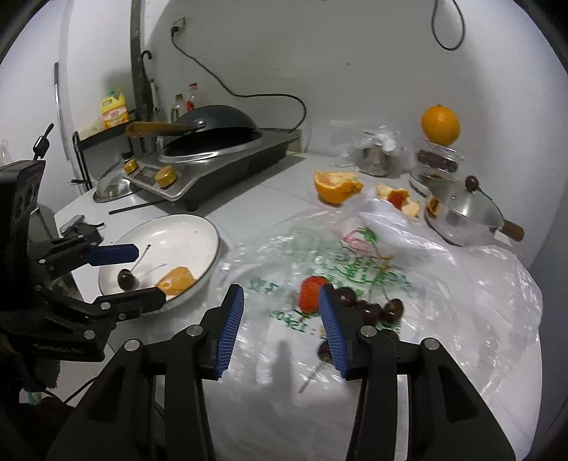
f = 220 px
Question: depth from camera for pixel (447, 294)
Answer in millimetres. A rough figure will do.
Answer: approximately 172 mm

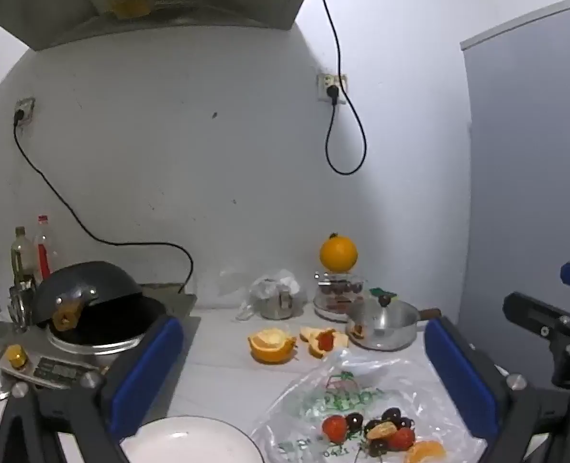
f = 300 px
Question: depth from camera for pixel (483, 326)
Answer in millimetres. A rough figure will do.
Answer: approximately 644 mm

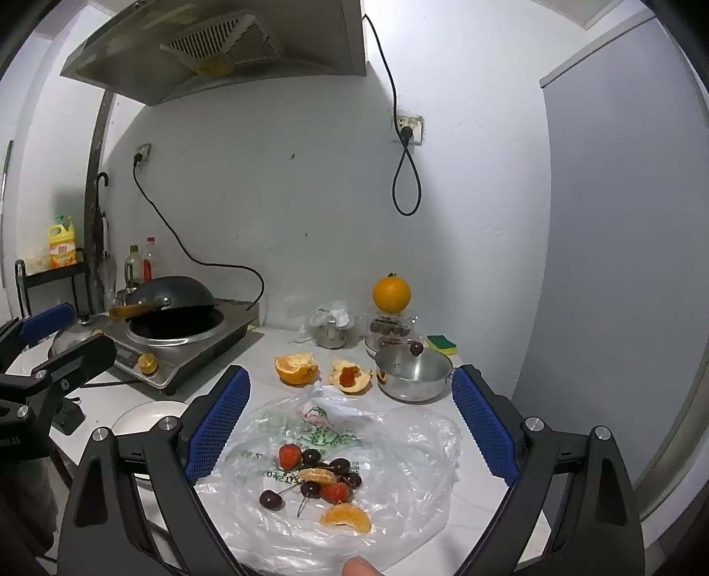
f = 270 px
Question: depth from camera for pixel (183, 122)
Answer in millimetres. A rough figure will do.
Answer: approximately 731 mm

